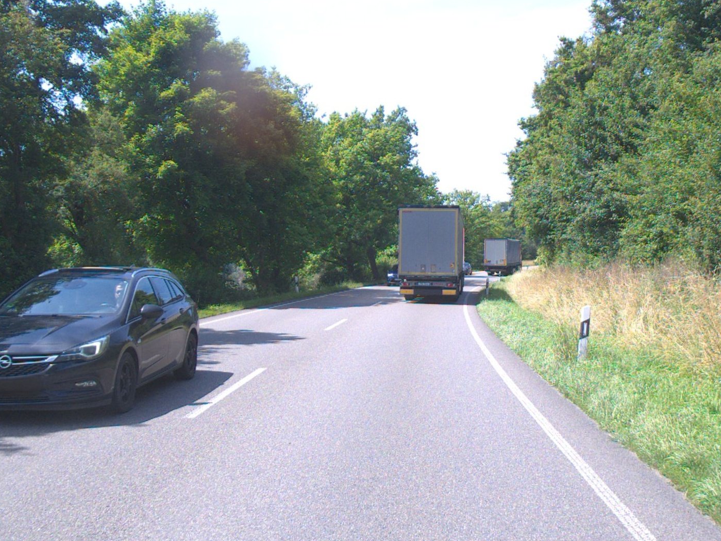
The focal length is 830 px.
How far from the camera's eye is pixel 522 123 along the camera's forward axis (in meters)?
60.4

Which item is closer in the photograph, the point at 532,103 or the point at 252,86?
the point at 252,86

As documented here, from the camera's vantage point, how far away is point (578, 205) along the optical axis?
33123mm

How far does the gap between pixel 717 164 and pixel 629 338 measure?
4.86 meters

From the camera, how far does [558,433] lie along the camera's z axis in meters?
7.86

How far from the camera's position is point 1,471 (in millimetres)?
6452

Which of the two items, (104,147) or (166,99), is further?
(166,99)

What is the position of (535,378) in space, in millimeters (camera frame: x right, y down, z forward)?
(2502, 1476, 11825)

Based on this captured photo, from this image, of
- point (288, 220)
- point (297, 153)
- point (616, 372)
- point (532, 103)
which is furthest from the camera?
point (532, 103)

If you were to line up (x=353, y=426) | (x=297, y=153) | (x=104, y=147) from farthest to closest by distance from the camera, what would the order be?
(x=297, y=153) > (x=104, y=147) > (x=353, y=426)

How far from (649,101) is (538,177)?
15.8 m

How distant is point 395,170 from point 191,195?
2720 centimetres

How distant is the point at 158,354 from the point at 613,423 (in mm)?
5244

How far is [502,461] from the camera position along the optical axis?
6636 mm

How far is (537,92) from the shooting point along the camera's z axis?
56.5 metres

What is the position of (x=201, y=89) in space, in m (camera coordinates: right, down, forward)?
(-6.44, -6.99, 34.03)

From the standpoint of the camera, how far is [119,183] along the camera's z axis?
26.9 meters

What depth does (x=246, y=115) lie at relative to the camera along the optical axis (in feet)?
115

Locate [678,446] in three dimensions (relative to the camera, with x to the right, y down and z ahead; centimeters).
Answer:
(248, 131, 638)

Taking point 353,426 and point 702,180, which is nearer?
point 353,426

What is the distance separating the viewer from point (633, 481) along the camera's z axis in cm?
609

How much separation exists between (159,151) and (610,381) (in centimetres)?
2497

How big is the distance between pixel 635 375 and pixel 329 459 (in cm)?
512
